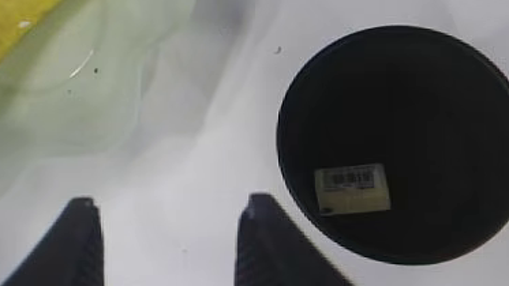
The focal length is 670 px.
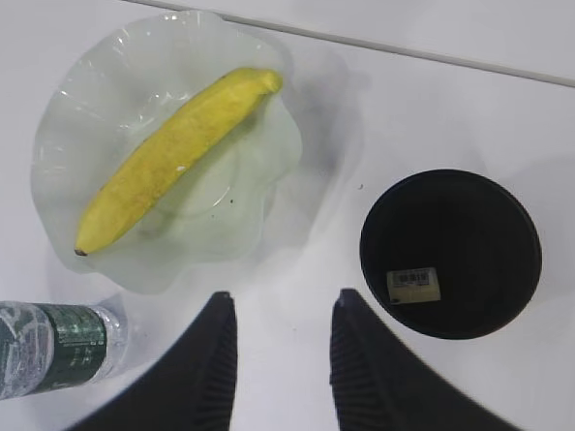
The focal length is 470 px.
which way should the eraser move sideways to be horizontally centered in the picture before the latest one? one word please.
left
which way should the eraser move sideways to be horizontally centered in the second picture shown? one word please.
left
